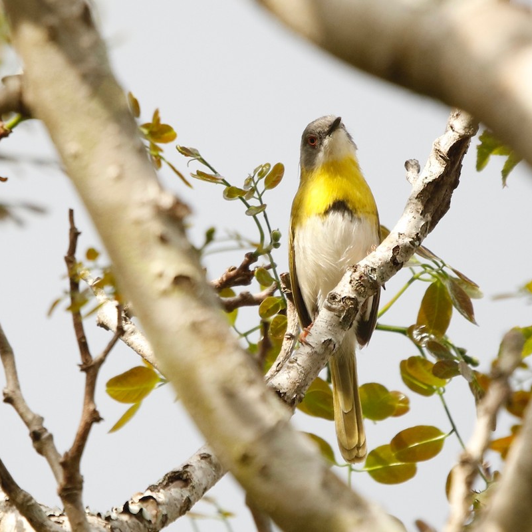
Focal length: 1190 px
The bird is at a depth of 424 mm.
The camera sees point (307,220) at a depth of 432 mm.
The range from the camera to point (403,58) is 192 mm.
